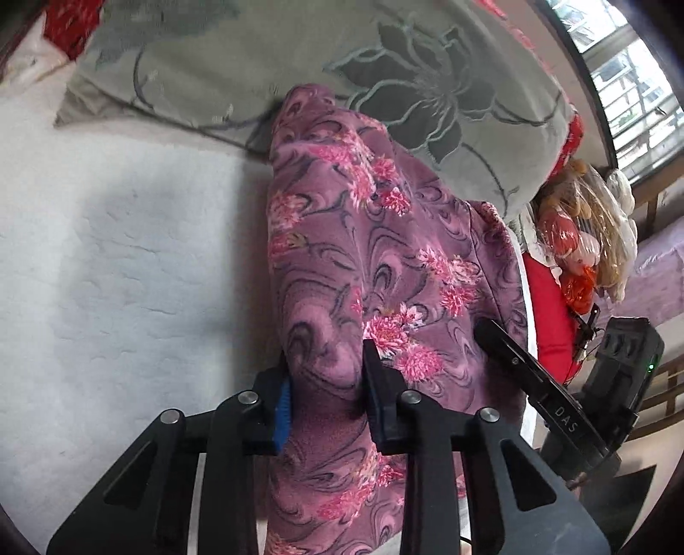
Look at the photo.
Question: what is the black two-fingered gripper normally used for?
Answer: It's used for grasping and holding objects so they can be picked up or moved.

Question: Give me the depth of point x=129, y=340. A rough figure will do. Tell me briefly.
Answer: Roughly 0.12 metres from the viewpoint.

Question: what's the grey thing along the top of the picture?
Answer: It's a grey pillow or cushion with a flower design on it.

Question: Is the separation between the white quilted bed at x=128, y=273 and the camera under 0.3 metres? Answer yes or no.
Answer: yes

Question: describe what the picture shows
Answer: A black gripper is at a purple cloth with pink flowers lying on a white bed, with a grey floral pillow above it and a clear plastic bag and a window on the right.

